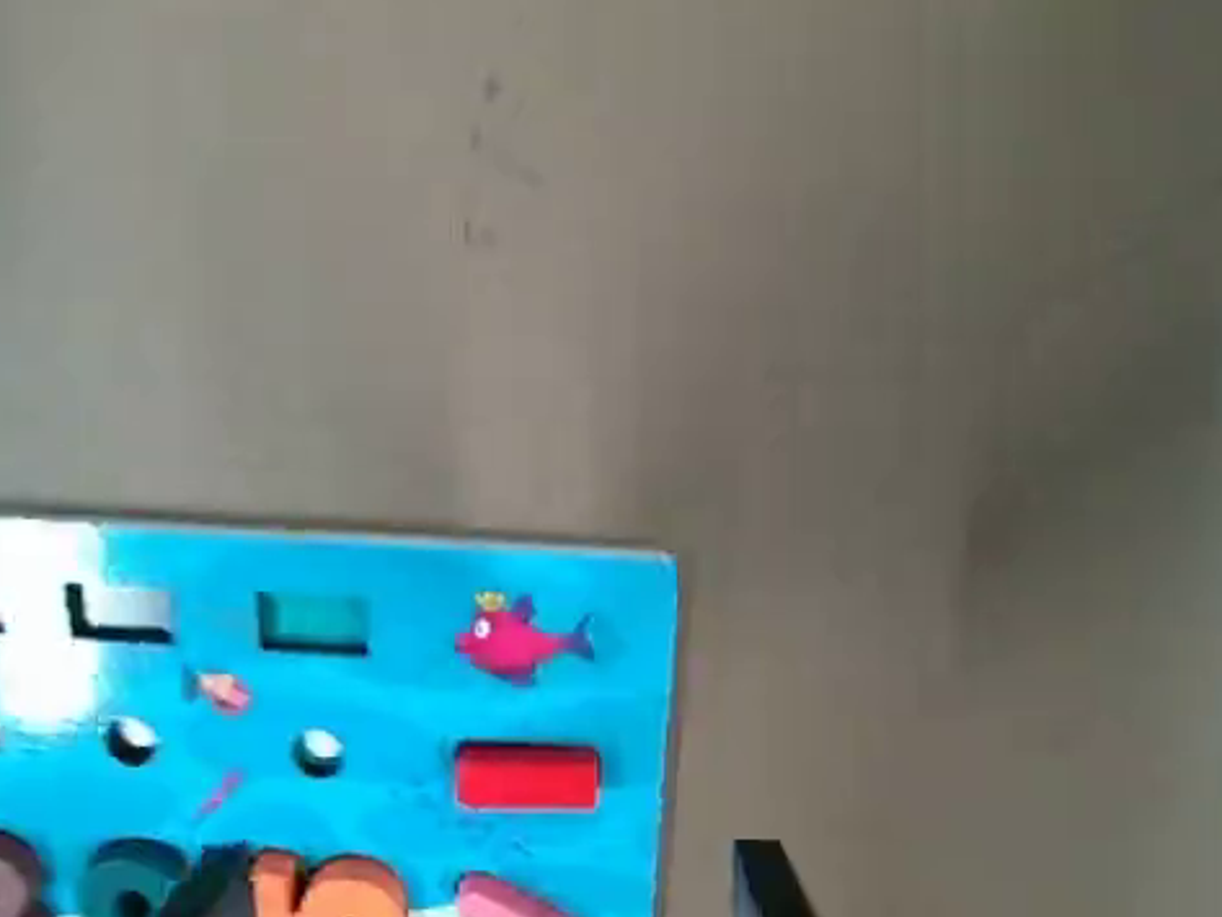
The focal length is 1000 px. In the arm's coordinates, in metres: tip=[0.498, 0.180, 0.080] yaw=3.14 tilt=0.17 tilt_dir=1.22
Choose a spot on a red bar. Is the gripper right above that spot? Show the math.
Red bar: pixel (530, 781)
Going straight down, the gripper lands at: (536, 670)
Error right in the image ≈ -0.002 m
Error up in the image ≈ -0.025 m
Image right, in the arm's axes = (cos(yaw), sin(yaw)) = (cos(3.14), sin(3.14)) = (-1.000, 0.002)
Image up, in the arm's axes = (-sin(yaw), cos(yaw)) = (-0.002, -1.000)
Move = error right × image right + error up × image up = -0.002 × (-1.000, 0.002) + (-0.025) × (-0.002, -1.000) = (0.002, 0.025) m
New position = tip + move = (0.498, 0.180) + (0.002, 0.025) = (0.500, 0.205) m
Distance to move = √(0.002² + 0.025²) = 0.025 m
Lined up (within 0.02 m)? 0.025 ≥ 0.02, so no
